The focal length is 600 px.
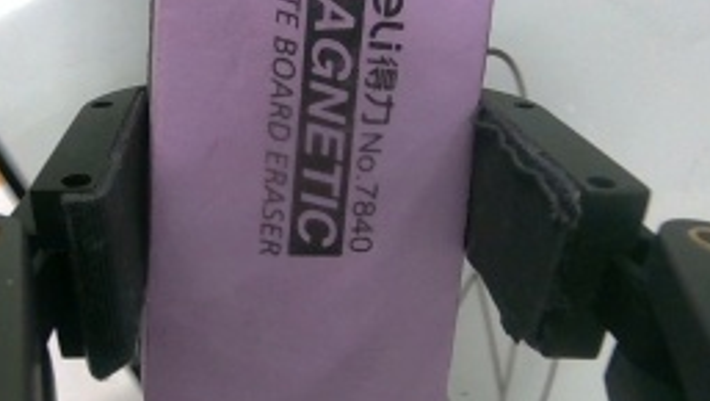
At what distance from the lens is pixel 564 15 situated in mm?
134

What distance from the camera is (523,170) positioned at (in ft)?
0.300

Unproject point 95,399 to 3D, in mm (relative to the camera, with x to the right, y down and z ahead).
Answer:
(-109, 84, 239)

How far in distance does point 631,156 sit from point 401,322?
0.230 feet

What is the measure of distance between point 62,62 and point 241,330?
0.057 m

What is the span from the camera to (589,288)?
8.5cm

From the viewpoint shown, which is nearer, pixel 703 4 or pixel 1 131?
pixel 1 131

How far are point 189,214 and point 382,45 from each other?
41mm

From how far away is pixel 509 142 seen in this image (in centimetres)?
9.6

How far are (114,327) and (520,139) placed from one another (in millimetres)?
65

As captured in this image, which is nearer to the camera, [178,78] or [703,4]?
[178,78]

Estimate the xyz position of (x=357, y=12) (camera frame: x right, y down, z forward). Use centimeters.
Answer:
(0.0, -2.9, 9.4)

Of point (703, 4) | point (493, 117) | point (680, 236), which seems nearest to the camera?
point (680, 236)

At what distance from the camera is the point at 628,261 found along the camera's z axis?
0.273 feet

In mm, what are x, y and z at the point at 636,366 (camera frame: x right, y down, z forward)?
(35, 21, 80)

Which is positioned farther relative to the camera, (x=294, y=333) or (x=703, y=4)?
(x=703, y=4)

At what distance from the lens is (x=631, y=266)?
0.268ft

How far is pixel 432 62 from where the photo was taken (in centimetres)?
10.0

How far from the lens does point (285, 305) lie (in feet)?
0.335

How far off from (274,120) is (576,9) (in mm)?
77

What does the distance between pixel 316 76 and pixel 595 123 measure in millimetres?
73

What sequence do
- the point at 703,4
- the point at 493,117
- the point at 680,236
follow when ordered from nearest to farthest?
the point at 680,236
the point at 493,117
the point at 703,4

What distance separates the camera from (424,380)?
114 mm
